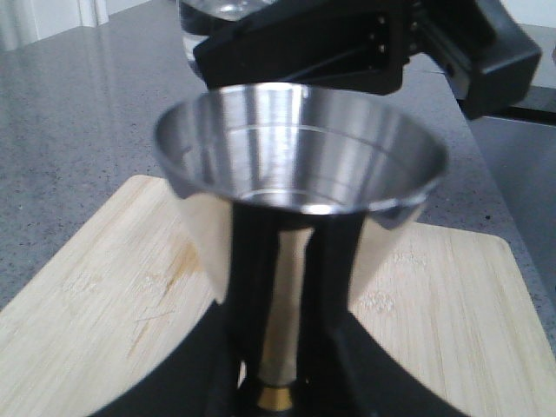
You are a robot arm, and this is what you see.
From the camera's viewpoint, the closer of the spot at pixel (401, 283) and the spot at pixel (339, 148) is the spot at pixel (339, 148).
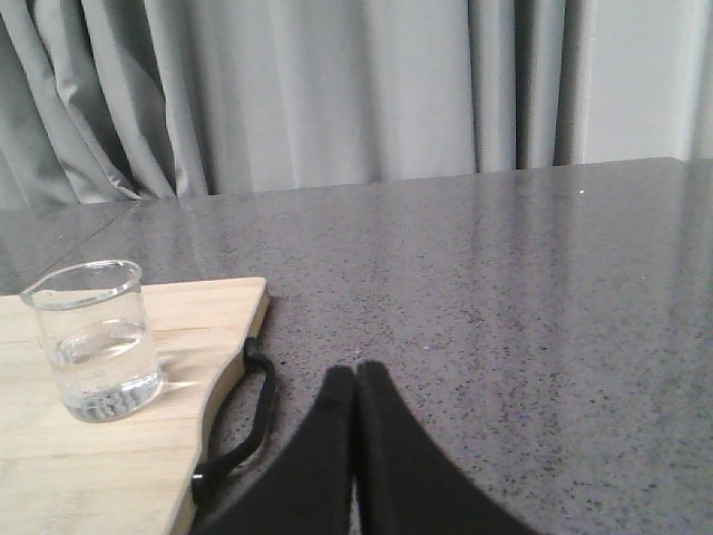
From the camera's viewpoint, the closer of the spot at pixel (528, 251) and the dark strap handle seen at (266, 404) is the dark strap handle seen at (266, 404).
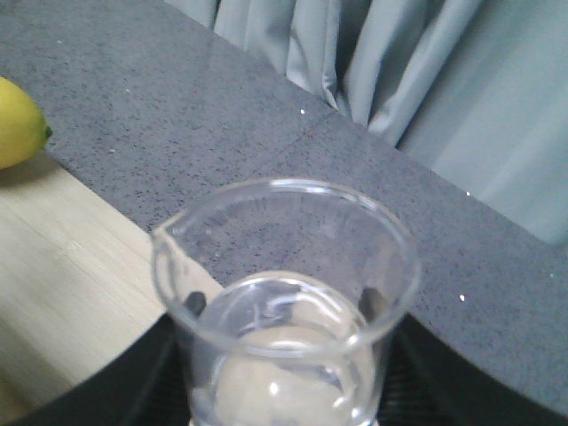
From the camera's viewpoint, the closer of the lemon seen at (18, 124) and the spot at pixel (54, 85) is the lemon seen at (18, 124).
